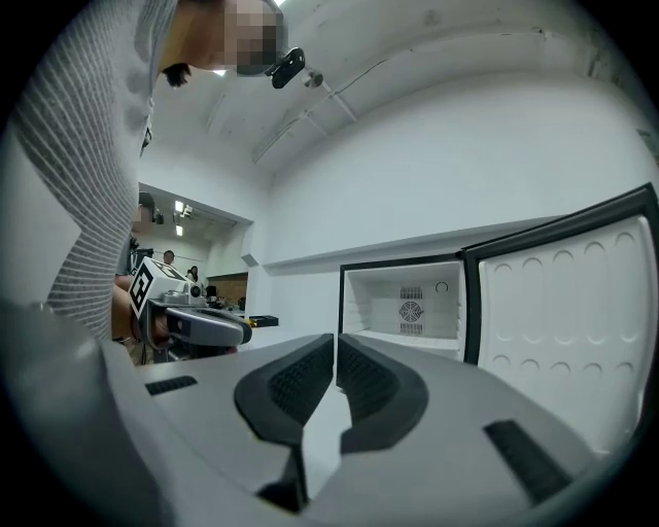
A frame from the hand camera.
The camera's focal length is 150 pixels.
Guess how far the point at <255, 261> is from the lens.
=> 2.21 m
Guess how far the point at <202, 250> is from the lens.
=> 4.76 m
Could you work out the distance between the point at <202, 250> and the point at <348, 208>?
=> 6.05 m
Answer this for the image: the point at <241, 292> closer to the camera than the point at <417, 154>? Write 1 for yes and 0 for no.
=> 0
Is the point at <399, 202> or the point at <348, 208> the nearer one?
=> the point at <399, 202>
